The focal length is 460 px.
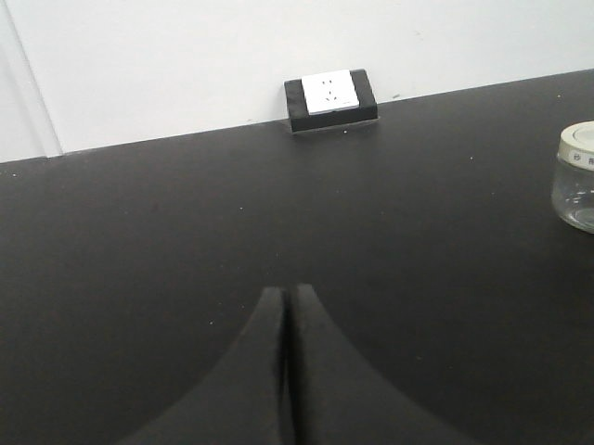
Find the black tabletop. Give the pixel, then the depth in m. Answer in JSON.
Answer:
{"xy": [140, 242], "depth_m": 0.496}

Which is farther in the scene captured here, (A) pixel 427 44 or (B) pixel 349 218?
(A) pixel 427 44

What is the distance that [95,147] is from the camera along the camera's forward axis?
33.07 inches

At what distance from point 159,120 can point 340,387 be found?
0.816 m

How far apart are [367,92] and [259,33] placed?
0.208m

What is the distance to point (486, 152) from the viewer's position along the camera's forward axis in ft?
1.915

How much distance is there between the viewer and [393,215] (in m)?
0.473

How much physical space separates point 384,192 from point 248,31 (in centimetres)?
41.5

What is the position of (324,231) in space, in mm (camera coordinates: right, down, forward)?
(37, 31, 463)

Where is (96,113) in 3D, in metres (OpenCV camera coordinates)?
(-0.340, -0.155, 0.816)

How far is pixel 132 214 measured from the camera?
0.562 m

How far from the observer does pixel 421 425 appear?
6.1cm

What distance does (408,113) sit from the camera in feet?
2.527

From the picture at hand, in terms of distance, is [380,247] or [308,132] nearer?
[380,247]

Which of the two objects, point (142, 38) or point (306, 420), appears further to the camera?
point (142, 38)

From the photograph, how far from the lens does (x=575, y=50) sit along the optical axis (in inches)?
33.00

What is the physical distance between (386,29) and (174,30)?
36.1 cm

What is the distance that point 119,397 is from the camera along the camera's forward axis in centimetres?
30.5

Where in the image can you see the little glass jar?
(574, 177)
